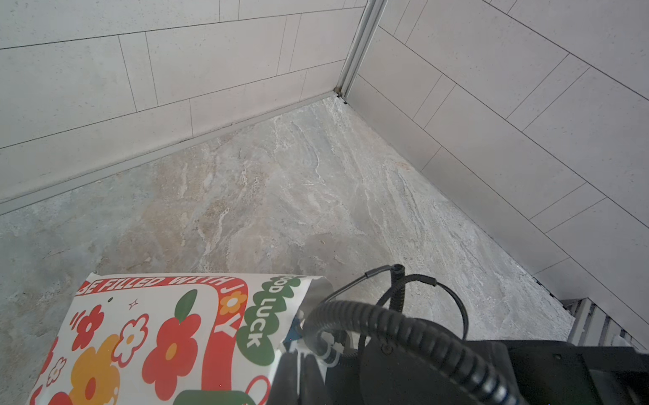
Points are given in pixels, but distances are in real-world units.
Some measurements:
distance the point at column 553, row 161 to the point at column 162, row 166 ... 750 mm
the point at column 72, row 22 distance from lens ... 318 mm
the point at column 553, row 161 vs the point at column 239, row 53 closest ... the point at column 239, row 53
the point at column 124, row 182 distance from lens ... 449 mm
